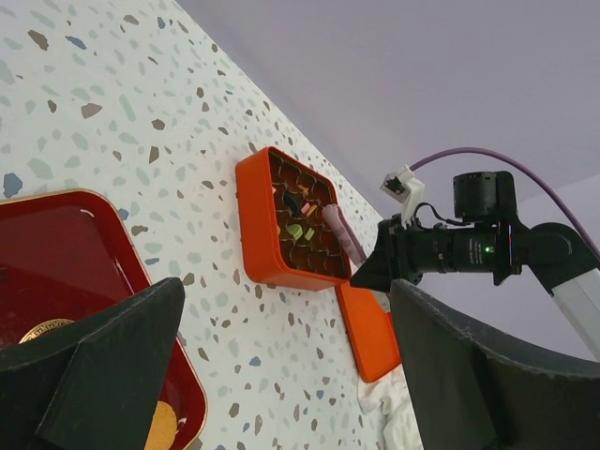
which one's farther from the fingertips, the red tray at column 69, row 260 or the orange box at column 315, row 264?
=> the orange box
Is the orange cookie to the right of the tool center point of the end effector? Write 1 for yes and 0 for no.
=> 0
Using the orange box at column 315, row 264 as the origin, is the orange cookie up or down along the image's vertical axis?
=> down
